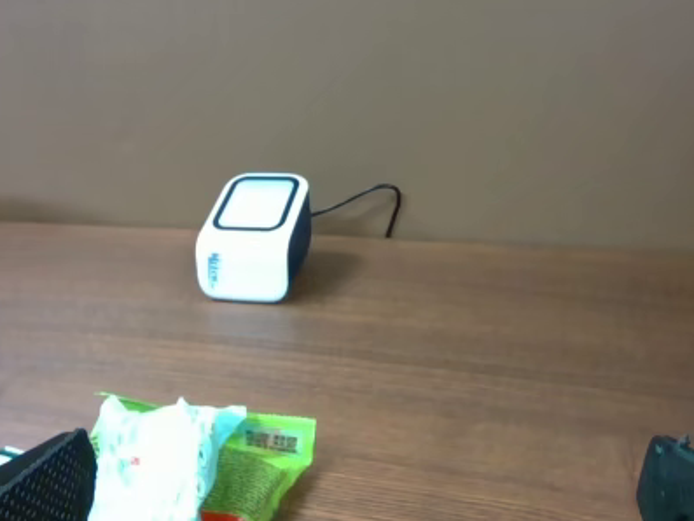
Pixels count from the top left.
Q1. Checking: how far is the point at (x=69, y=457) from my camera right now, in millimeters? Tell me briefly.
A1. The estimated depth of the point at (x=69, y=457) from the camera is 89 millimeters.

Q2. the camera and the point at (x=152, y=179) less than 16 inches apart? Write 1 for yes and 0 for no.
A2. 0

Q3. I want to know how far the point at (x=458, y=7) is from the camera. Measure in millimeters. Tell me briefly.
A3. The range from the camera to the point at (x=458, y=7) is 524 millimeters.

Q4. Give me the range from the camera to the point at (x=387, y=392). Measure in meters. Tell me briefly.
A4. The range from the camera to the point at (x=387, y=392) is 0.401 meters.

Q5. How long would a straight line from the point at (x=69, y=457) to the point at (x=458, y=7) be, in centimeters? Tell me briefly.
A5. distance from the point at (x=69, y=457) to the point at (x=458, y=7) is roughly 53.2 centimeters

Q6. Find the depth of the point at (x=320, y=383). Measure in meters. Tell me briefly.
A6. The point at (x=320, y=383) sits 0.414 meters from the camera.

